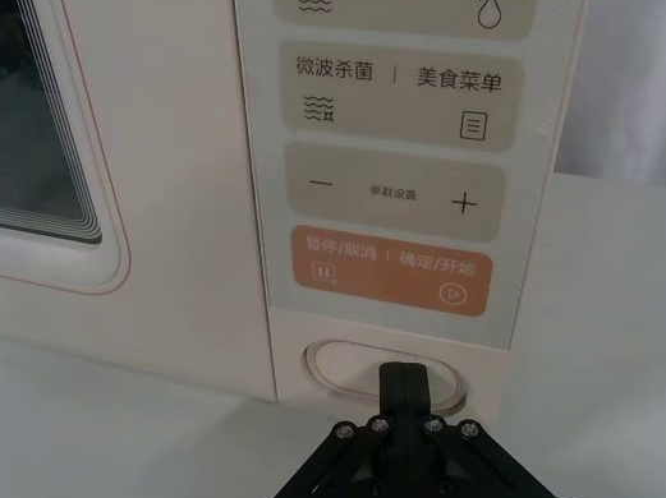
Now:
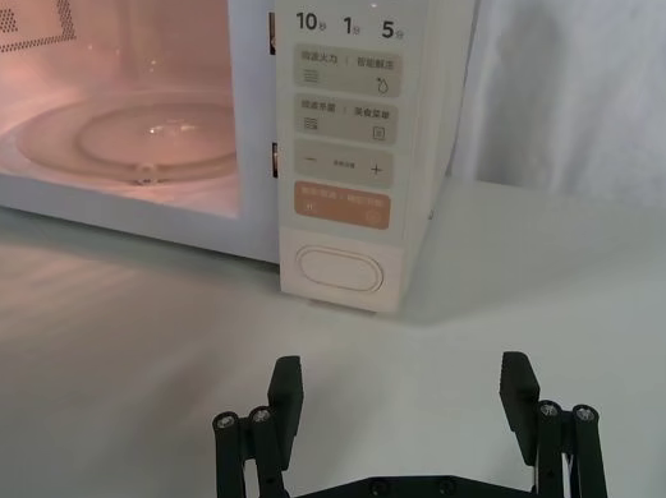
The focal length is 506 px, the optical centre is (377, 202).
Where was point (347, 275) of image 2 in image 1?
hidden
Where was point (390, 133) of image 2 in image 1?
[501, 125]
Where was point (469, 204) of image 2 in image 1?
[551, 211]
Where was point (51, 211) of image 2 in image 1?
out of view
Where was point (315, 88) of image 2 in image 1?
[326, 28]
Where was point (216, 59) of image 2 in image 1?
hidden
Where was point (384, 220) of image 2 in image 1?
[476, 300]
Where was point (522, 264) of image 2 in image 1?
[657, 314]
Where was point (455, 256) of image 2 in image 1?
[552, 302]
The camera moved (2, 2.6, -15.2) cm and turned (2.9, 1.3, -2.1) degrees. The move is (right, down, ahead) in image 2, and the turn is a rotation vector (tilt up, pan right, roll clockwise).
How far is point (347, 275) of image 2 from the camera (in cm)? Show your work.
Same point in image 1: hidden, so can't triangulate
Depth ≈ 32.2 cm
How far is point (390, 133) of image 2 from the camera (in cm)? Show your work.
Same point in image 1: (501, 125)
Lens distortion: small
Corrected for the turn = (501, 125) rotated by (-2.9, -1.3, 2.1) degrees = (490, 156)
Parallax in x = 490 − 390 = 100 px
Pixels from centre = 490 − 377 = 113 px
Depth = (focal length × move right − pixels from centre × move ahead) ÷ parallax = (506 × 2 − 113 × (-15.2)) ÷ 100 = (1012 − (-1717.6)) ÷ 100 = 2729.6 ÷ 100 = 27.3 cm
